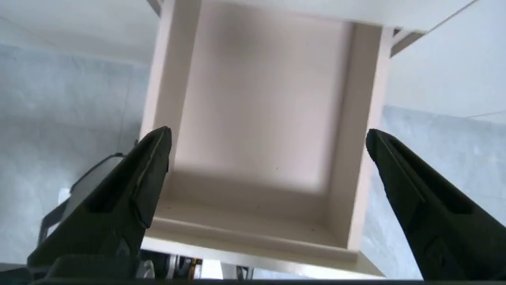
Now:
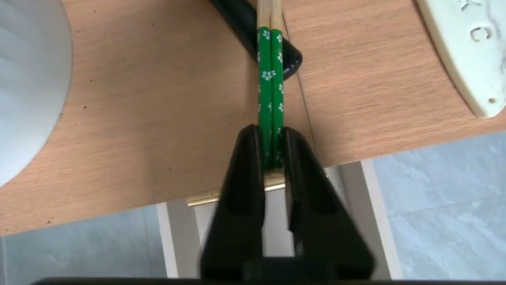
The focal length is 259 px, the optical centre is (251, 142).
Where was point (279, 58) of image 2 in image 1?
out of view
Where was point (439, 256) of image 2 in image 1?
[387, 220]
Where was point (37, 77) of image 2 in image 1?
out of view
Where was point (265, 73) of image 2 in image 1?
out of view
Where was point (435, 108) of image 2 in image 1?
out of view
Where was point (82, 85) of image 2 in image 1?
out of view
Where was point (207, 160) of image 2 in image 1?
out of view
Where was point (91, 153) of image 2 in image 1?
out of view
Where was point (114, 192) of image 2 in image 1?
out of view
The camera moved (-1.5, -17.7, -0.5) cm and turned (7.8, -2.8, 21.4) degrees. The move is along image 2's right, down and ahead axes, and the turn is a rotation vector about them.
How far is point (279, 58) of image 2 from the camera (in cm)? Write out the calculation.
Match in image 1: out of view, so can't triangulate
Depth by eye ≈ 13.9 cm
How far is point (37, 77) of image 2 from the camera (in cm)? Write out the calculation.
Match in image 1: out of view, so can't triangulate
Depth by eye ≈ 14.7 cm
